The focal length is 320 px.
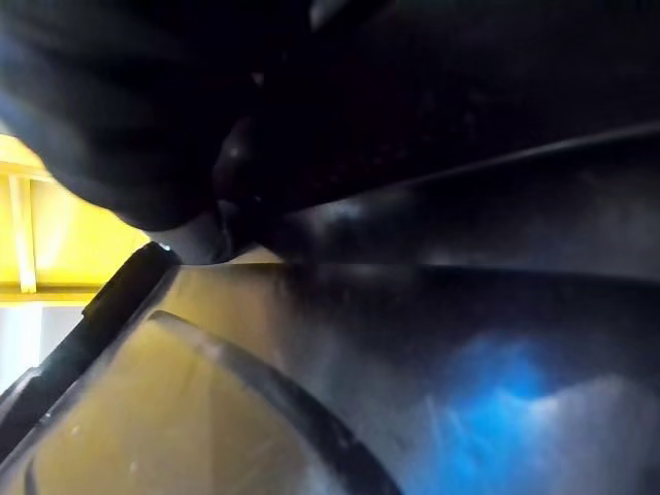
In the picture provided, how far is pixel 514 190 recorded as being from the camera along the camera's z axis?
0.070 m

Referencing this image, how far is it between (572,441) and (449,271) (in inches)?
1.58

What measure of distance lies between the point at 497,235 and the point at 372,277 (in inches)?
1.44

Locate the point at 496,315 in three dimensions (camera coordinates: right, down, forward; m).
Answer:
(0.040, 0.011, 0.071)

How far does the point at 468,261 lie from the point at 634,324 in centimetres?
3.1

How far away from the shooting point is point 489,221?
7.4 cm

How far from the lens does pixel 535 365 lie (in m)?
0.064

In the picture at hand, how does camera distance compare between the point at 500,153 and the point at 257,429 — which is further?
the point at 257,429

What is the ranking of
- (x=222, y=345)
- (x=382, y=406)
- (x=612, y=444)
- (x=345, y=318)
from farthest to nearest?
(x=222, y=345), (x=345, y=318), (x=382, y=406), (x=612, y=444)

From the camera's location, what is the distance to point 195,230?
0.271ft

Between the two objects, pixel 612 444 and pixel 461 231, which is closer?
pixel 612 444

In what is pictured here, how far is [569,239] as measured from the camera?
0.208 ft

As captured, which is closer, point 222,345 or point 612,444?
point 612,444

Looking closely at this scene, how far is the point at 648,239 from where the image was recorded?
53mm

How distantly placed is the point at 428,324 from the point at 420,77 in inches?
2.22

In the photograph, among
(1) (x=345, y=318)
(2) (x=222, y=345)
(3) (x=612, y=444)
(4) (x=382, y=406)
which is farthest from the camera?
(2) (x=222, y=345)

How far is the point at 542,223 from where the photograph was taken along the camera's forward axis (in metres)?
0.066

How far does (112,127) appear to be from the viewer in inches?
2.51

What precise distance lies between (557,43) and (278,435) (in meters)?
0.101

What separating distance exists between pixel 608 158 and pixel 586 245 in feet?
0.052

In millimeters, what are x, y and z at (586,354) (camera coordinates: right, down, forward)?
(49, 16, 58)

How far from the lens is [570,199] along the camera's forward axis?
6.2 centimetres

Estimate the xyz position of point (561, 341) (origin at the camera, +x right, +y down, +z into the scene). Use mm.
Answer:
(47, 15, 62)
